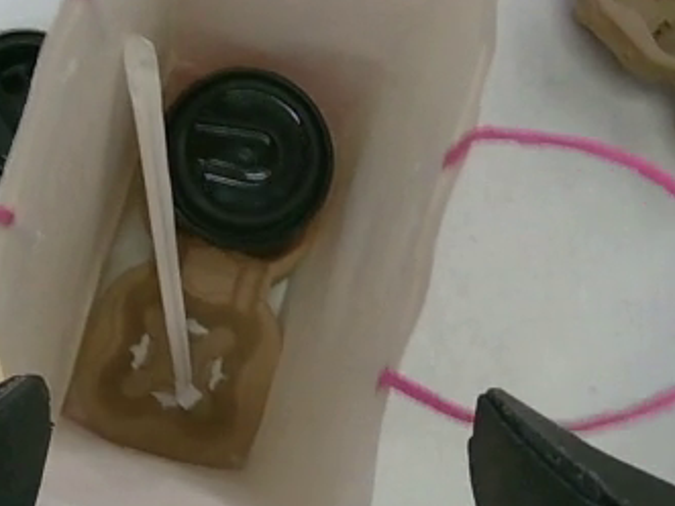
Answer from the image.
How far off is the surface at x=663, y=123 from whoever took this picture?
59.2 centimeters.
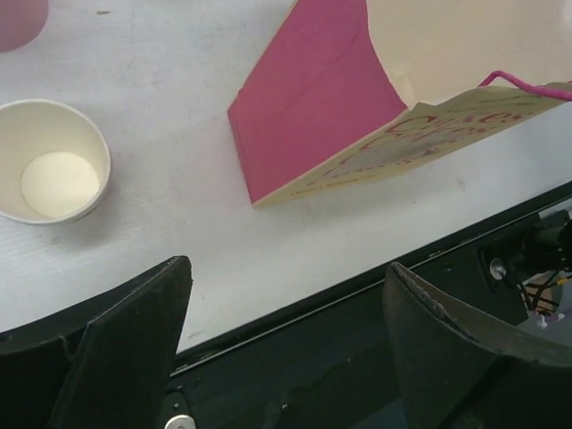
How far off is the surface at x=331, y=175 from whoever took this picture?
34.4 centimeters.
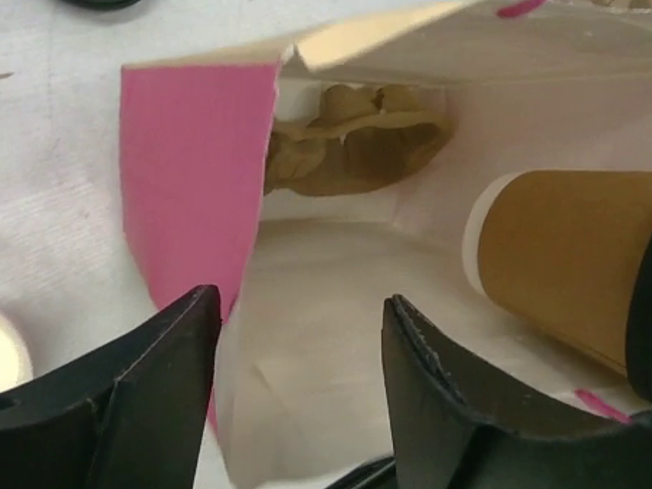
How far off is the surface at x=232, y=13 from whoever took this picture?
42.2 centimeters.
